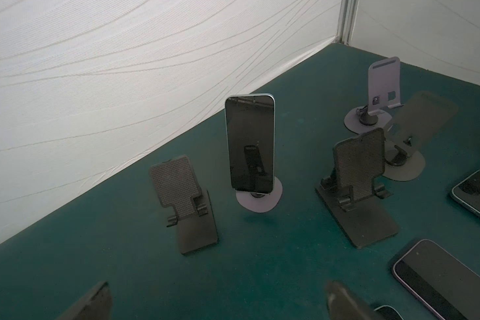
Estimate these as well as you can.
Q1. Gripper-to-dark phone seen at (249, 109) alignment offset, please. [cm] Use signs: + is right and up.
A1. 4.8, 2.0

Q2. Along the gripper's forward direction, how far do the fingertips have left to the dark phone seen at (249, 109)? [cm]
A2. 24.7

